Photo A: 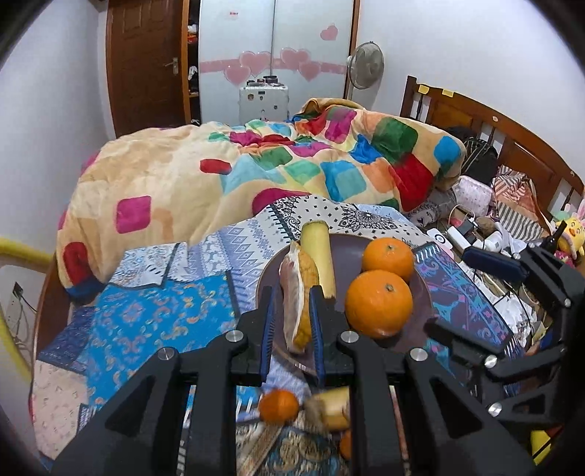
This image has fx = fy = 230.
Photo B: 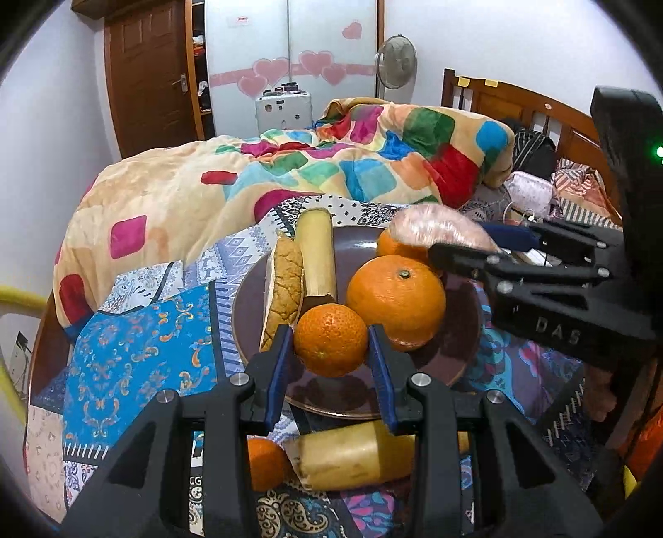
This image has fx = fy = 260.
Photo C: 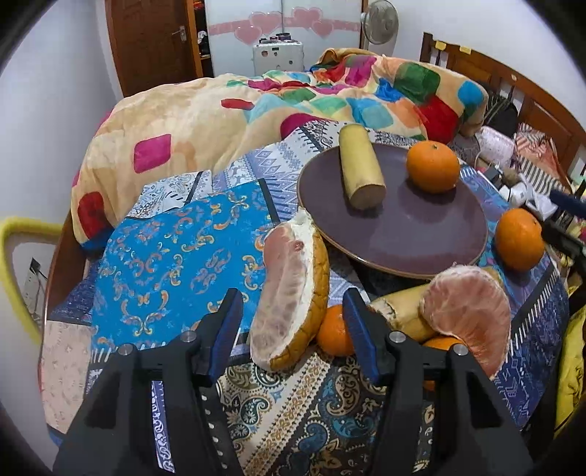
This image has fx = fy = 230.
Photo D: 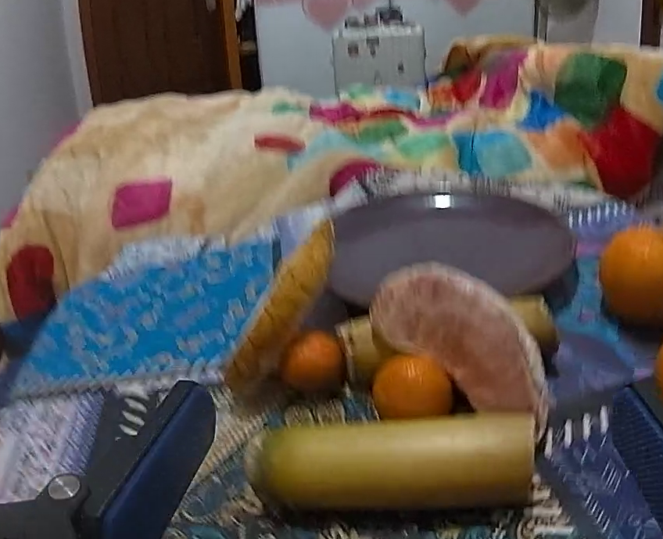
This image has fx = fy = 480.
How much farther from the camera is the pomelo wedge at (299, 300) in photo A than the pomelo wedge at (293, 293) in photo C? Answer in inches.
2.2 inches
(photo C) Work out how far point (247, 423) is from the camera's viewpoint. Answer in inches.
Approximately 3.9 inches
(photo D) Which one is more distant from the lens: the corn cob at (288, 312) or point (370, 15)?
Point (370, 15)
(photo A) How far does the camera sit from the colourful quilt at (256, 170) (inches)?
Approximately 18.8 inches
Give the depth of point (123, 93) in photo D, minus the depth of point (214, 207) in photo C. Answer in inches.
87.5 inches
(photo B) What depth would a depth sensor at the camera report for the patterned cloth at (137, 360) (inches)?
Approximately 6.3 inches
